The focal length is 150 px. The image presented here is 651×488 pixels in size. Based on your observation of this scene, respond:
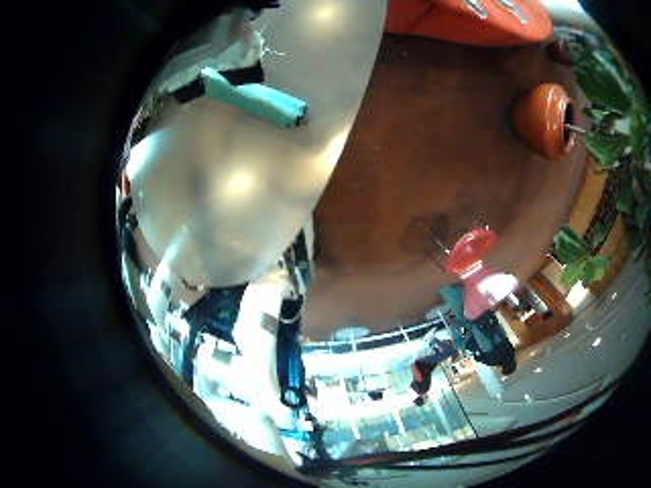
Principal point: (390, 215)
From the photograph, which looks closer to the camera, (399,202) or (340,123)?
(340,123)

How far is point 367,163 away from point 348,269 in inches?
38.62

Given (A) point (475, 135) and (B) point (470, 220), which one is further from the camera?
(B) point (470, 220)

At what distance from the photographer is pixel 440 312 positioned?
2.636 m

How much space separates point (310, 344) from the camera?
205.2cm

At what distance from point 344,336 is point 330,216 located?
8.101ft

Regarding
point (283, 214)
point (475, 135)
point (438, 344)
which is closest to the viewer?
point (283, 214)

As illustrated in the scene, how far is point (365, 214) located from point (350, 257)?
448 mm

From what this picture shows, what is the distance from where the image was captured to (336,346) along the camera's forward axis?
2213 mm

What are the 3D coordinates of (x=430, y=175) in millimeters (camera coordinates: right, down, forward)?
(292, -291, 1095)

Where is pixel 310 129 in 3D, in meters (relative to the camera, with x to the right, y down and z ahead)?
(-0.094, -0.100, 0.150)

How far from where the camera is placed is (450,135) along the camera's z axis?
96.6 cm

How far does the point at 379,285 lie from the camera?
5.346ft

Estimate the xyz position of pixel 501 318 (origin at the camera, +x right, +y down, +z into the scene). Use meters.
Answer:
(4.056, 3.790, 4.097)

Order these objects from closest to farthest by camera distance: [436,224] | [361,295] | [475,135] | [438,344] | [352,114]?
[352,114]
[475,135]
[436,224]
[361,295]
[438,344]

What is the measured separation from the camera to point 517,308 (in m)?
4.213

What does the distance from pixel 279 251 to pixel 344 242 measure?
3.346 ft

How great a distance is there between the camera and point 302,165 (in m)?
0.168

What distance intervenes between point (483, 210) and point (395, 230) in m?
0.969

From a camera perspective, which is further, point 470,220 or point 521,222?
point 521,222

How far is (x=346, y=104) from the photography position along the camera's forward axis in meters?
0.148

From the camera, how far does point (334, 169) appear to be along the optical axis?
0.901 meters

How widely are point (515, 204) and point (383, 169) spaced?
1.756 metres
